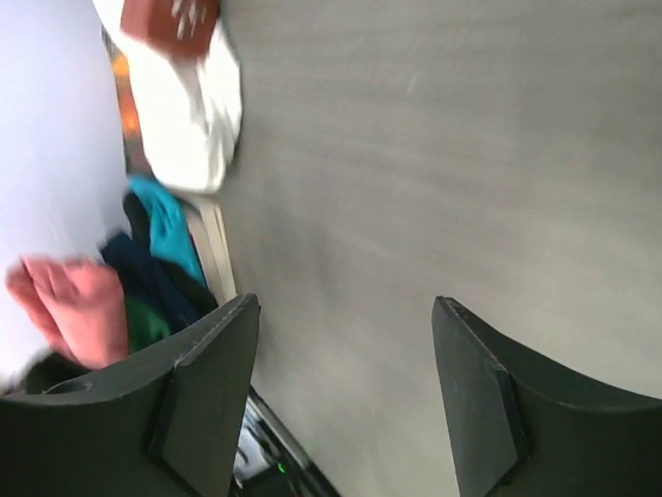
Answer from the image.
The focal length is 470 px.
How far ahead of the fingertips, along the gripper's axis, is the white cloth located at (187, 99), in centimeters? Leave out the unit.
28.3
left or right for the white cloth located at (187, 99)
left
